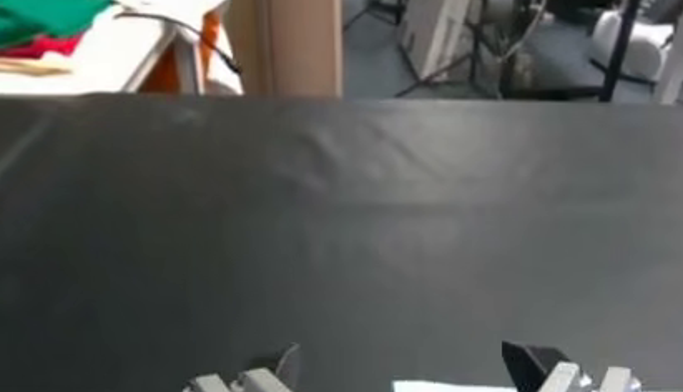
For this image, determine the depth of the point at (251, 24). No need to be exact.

74 in or so.

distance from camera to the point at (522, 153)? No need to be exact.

It's roughly 19 in from the lens.

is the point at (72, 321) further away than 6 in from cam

yes

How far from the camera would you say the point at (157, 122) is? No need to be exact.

The camera is 20 in from the point at (157, 122).

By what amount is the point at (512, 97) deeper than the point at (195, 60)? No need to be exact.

Estimated 55 in.

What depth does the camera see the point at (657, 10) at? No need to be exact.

Looks like 109 in.

